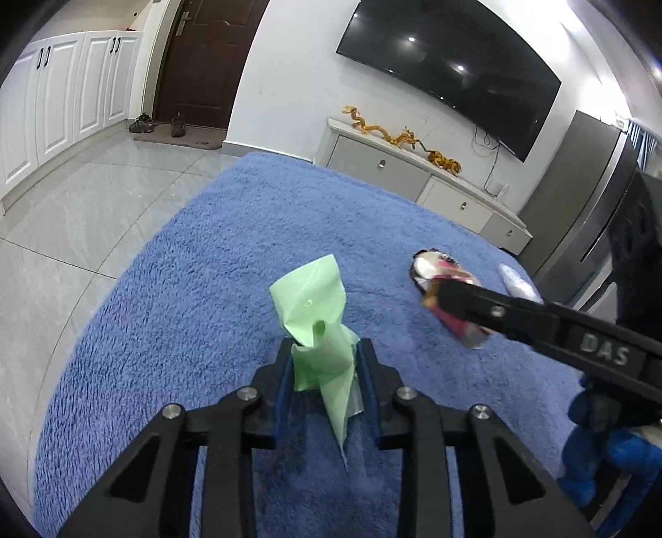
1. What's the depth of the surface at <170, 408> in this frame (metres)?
Roughly 0.065 metres.
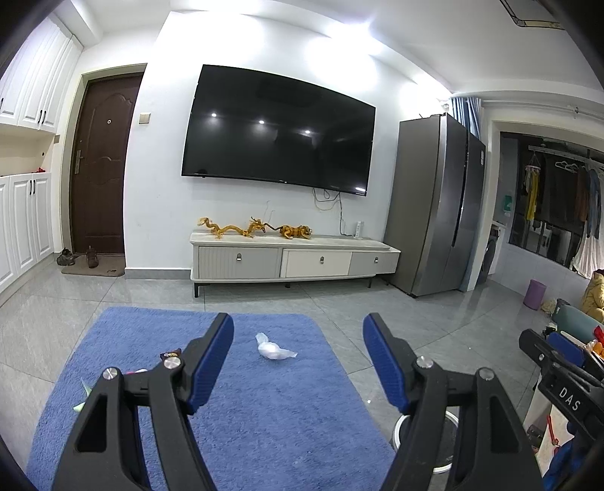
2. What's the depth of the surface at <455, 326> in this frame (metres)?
Roughly 1.516 metres.
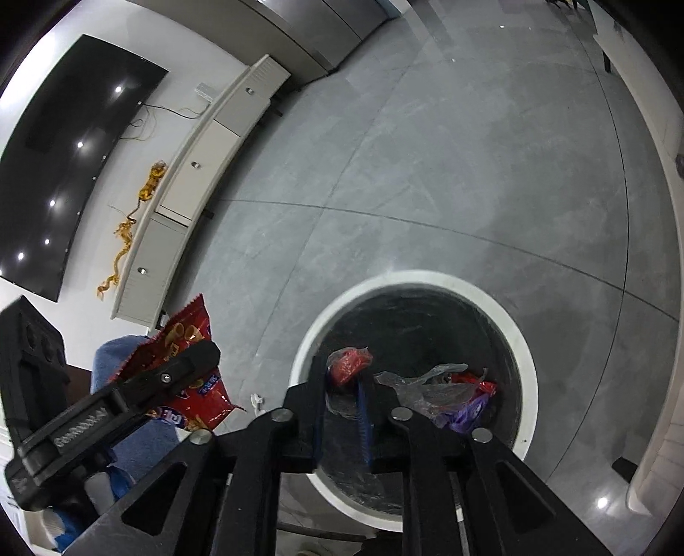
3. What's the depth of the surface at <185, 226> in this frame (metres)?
Roughly 1.250 metres.
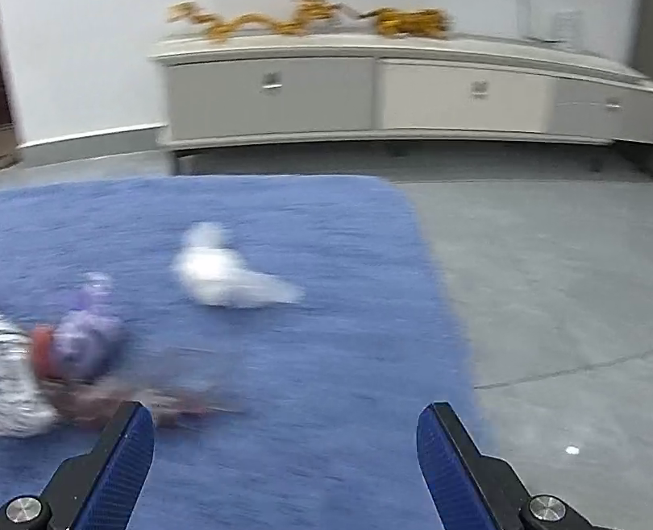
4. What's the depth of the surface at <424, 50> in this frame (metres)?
Roughly 1.346 metres.
